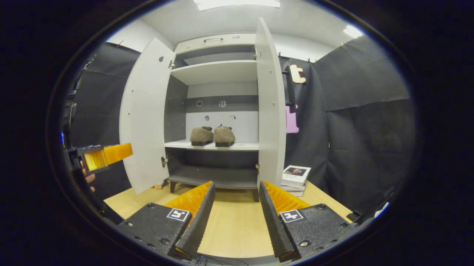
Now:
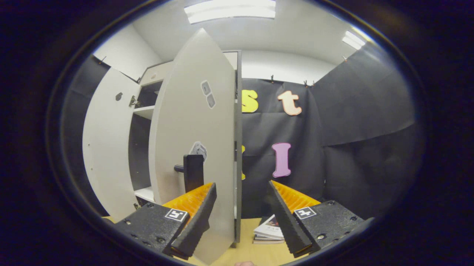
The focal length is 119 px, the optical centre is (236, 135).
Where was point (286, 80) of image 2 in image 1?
[292, 57]
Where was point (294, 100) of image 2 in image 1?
[299, 72]
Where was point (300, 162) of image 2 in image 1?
[306, 122]
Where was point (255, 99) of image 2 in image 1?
hidden
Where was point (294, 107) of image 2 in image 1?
[299, 77]
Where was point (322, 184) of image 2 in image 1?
[327, 147]
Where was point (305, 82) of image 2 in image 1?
[308, 60]
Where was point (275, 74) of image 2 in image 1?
[282, 52]
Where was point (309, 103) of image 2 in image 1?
[312, 75]
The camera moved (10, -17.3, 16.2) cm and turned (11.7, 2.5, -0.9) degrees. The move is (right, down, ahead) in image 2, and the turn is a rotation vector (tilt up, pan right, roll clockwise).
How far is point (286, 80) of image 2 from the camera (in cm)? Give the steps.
Match in image 1: (292, 57)
Lens distortion: too large to triangulate
Depth ≈ 101.1 cm
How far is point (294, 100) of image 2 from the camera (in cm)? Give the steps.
Match in image 1: (299, 72)
Lens distortion: too large to triangulate
Depth ≈ 92.0 cm
